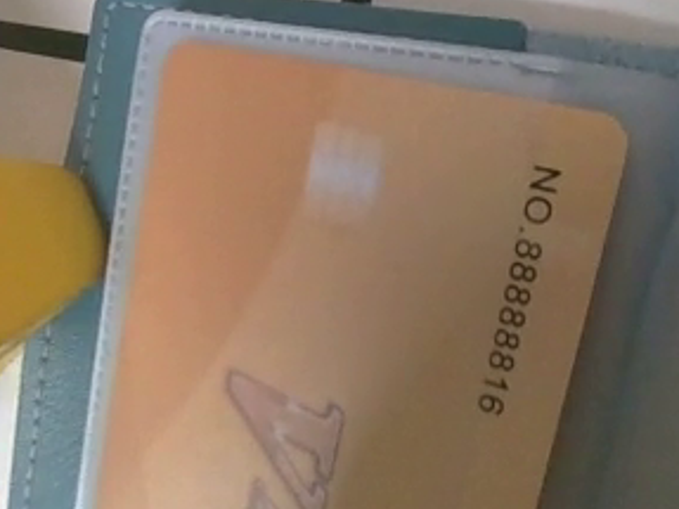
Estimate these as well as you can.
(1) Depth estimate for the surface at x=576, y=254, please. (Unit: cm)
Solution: Roughly 9.0 cm from the viewpoint.
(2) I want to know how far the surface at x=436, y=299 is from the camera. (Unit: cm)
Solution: 9.6 cm, roughly.
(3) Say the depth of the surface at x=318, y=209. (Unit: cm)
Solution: 10.1 cm, roughly.
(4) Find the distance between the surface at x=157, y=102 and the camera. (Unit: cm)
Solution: It's about 11.2 cm away.
